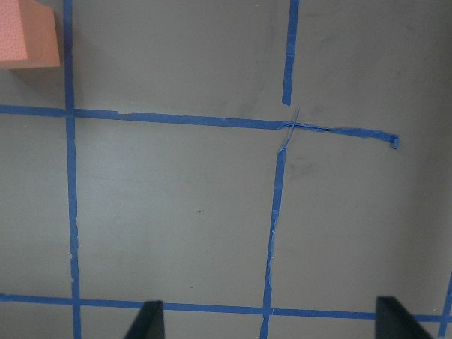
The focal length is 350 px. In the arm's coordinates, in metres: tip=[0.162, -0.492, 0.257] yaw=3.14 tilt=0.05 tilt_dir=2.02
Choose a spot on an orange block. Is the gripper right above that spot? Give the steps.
Orange block: pixel (28, 45)
Going straight down, the gripper lands at: (248, 196)
Gap right in the image ≈ -0.204 m
Gap up in the image ≈ 0.164 m
Image right, in the arm's axes = (cos(yaw), sin(yaw)) = (cos(3.14), sin(3.14)) = (-1.000, 0.002)
Image up, in the arm's axes = (-sin(yaw), cos(yaw)) = (-0.002, -1.000)
Move = gap right × image right + gap up × image up = -0.204 × (-1.000, 0.002) + 0.164 × (-0.002, -1.000) = (0.204, -0.164) m
Target = tip + move = (0.162, -0.492) + (0.204, -0.164) = (0.366, -0.656) m
Distance to move = √(0.204² + (-0.164)²) = 0.262 m
Lined up (within 0.02 m)? 0.262 ≥ 0.02, so no
